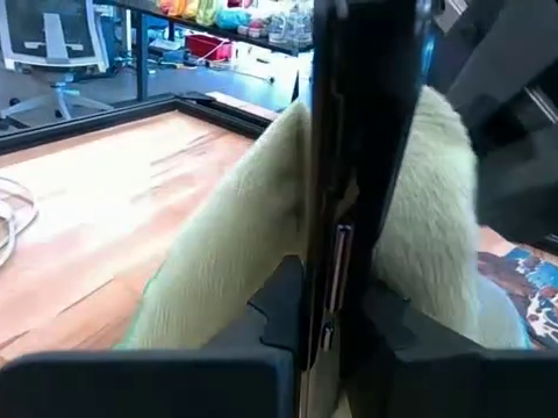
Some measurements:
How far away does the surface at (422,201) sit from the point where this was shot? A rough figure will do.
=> 8 centimetres.
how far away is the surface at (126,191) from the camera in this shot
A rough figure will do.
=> 47 centimetres.
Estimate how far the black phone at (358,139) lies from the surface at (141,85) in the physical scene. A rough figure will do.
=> 368 centimetres.
